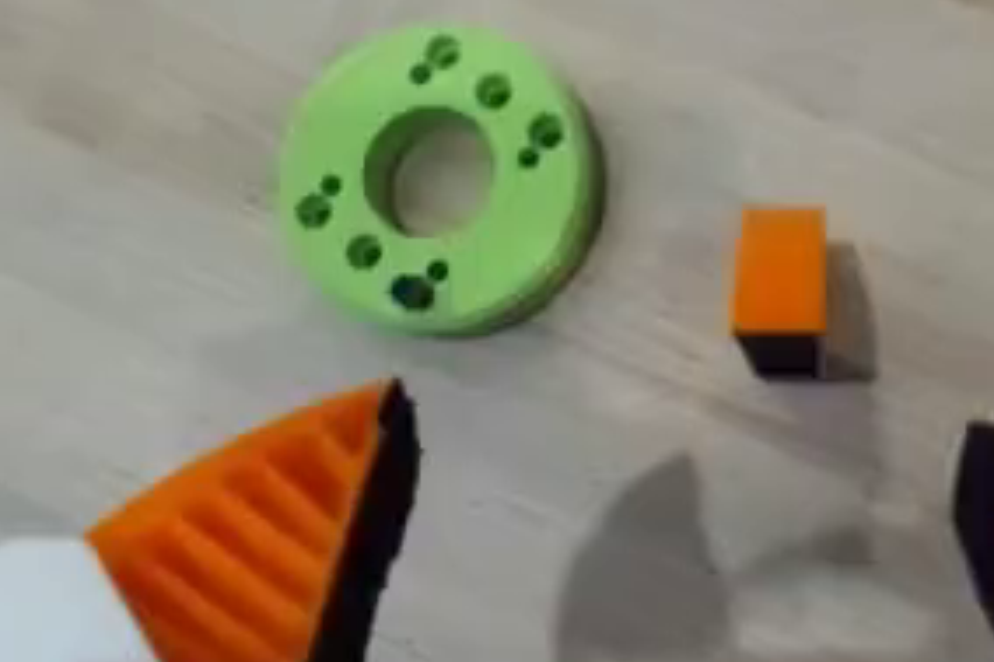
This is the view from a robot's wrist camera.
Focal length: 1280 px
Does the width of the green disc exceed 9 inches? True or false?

false

